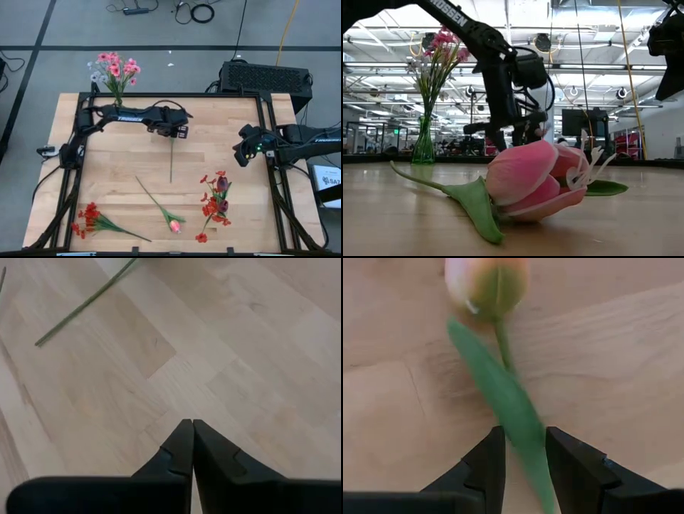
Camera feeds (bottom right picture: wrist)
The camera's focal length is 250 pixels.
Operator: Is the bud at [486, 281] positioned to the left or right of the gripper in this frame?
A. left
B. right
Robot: A. left
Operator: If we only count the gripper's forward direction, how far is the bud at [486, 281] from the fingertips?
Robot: 16mm
